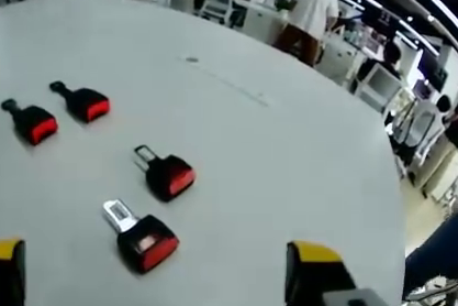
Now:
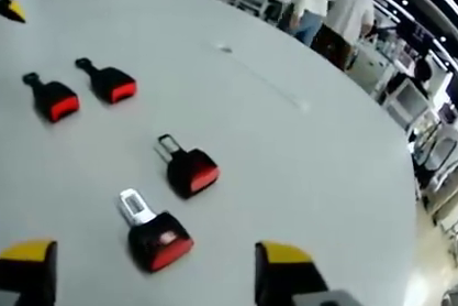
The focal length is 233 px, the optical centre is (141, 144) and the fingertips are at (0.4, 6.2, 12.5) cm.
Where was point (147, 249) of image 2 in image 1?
[137, 252]
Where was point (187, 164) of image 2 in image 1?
[164, 170]
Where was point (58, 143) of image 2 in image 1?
[40, 164]
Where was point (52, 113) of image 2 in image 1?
[32, 136]
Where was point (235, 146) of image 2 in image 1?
[210, 149]
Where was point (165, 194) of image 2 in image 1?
[146, 199]
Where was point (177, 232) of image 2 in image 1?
[162, 234]
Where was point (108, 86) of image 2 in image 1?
[83, 106]
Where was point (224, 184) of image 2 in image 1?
[202, 184]
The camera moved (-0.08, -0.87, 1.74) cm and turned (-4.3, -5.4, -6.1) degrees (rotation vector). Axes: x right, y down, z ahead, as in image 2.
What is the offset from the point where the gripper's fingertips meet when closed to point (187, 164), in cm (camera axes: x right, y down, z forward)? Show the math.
In image 1: (164, 170)
Lens distortion: small
Without the rotation = (164, 170) rotated by (4.3, 5.4, 6.1) degrees = (184, 156)
Disparity in y = 156 - 164 = -8 px, too small to triangulate
Estimated depth: about 25.6 cm
Right of the camera = (x - centre x) * depth / focal length = (187 - 141) * 25.6 / 233 = 5.1 cm
Down from the camera = (y - centre y) * depth / focal length = (164 - 144) * 25.6 / 233 = 2.2 cm
From the fingertips = (right, down, depth) - fingertips = (5.1, 2.2, 25.6) - (0.4, 6.2, 12.5) = (4.7, -4.0, 13.1) cm
Would closing now pinch that exact spot? no
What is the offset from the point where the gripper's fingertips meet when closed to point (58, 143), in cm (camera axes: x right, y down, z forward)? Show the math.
In image 1: (40, 164)
Lens distortion: small
Without the rotation = (40, 164) rotated by (4.3, 5.4, 6.1) degrees = (65, 137)
Disparity in x = 65 - 58 = 7 px, too small to triangulate
Estimated depth: about 29.4 cm
Right of the camera: about -11.0 cm
Down from the camera: about -0.2 cm
From the fingertips = (right, down, depth) - fingertips = (-11.0, -0.2, 29.4) - (0.4, 6.2, 12.5) = (-11.4, -6.4, 16.9) cm
Would closing now pinch that exact spot? no
